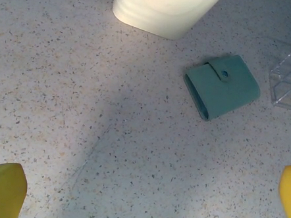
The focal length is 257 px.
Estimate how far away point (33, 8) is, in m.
0.33
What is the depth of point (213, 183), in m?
0.33
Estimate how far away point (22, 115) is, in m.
0.28
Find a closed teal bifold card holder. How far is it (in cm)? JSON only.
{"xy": [222, 86], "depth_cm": 36.4}
